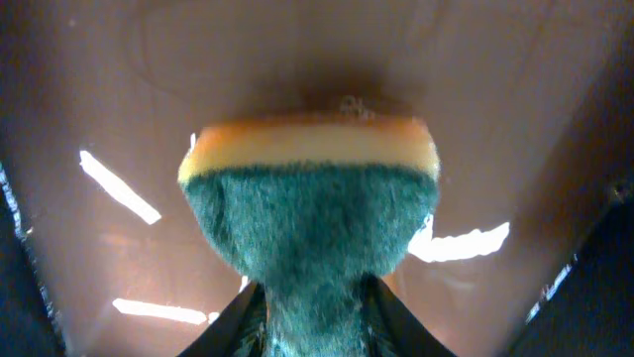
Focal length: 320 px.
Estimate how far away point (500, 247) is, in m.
0.098
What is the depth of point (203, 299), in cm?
12.0
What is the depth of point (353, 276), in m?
0.074
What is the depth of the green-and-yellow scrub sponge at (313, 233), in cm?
6.9
